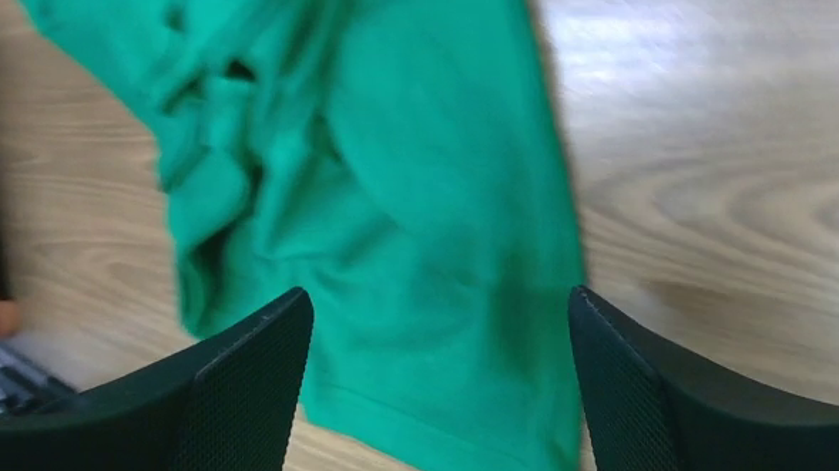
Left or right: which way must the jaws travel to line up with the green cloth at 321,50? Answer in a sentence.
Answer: The green cloth at 321,50 is positioned to the gripper's left.
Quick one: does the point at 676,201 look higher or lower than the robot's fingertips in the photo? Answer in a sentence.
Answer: In the photo, the point at 676,201 appears higher than the robot's fingertips.
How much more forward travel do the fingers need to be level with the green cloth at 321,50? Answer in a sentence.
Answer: Along where the gripper points, the separation between its tips and the green cloth at 321,50 is 0.092m.
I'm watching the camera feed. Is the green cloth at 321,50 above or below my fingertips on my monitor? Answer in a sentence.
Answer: In the image, the green cloth at 321,50 is above the fingertips.
